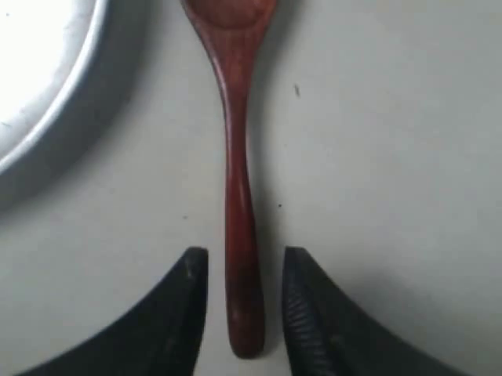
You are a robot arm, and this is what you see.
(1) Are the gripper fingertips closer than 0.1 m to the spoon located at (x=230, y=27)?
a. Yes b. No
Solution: a
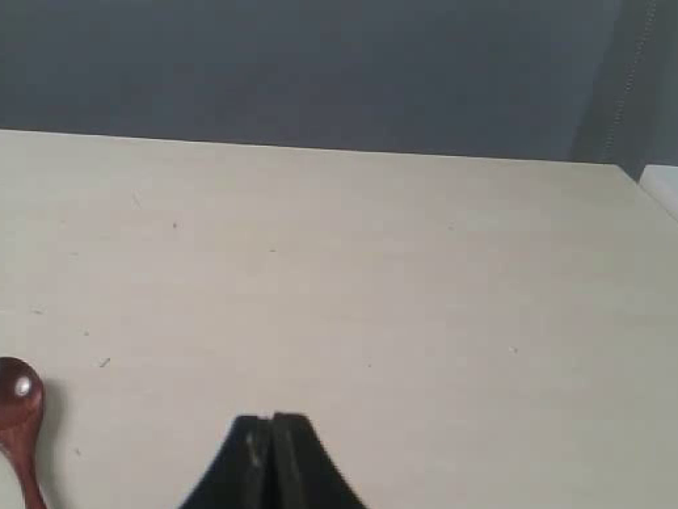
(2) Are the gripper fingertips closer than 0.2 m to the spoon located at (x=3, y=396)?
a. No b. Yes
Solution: a
